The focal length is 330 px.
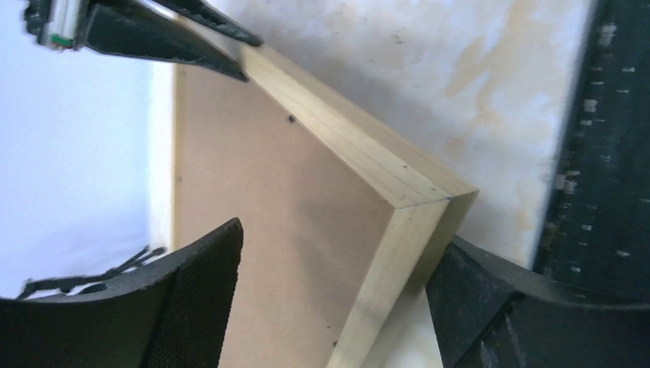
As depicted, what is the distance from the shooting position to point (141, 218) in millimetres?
712

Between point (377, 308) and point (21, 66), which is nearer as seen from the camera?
point (377, 308)

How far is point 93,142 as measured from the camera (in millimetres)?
633

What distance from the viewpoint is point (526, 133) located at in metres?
0.135

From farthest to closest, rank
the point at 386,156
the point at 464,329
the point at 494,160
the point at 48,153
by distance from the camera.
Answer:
the point at 48,153 > the point at 494,160 > the point at 386,156 > the point at 464,329

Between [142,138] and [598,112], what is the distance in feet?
2.453

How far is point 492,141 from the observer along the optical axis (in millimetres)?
145

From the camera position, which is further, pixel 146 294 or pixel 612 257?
pixel 612 257

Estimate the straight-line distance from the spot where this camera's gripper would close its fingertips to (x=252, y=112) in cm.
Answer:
10.5

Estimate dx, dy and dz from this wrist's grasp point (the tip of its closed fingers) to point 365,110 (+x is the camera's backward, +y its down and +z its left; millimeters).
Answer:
(-54, -65, -21)

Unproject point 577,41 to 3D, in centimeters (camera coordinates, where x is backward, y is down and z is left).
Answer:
(-12.1, -5.2, -9.1)

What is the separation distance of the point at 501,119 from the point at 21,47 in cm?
73.9

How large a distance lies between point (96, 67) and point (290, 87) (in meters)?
0.637

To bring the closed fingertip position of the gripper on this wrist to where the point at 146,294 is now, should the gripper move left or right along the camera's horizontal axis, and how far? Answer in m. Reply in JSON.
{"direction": "left", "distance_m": 0.040}

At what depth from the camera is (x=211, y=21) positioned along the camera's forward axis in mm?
173

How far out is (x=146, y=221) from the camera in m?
0.720

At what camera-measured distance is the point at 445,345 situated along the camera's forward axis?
11.3cm

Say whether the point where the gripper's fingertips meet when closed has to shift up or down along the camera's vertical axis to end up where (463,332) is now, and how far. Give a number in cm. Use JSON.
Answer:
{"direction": "down", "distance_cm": 2.5}

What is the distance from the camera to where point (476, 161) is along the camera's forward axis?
151 mm

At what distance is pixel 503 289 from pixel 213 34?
0.636ft

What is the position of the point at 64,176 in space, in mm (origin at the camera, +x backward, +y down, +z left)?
(-616, -14, 500)

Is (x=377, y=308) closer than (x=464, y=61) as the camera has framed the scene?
Yes

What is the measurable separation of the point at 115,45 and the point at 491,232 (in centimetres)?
19.7

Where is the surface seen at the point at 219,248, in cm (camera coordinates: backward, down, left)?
(-11.6, 2.3, 3.9)

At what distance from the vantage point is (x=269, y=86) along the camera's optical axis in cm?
17.1

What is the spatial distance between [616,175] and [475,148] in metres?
0.052

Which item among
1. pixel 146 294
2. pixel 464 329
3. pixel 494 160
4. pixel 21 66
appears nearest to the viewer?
pixel 146 294
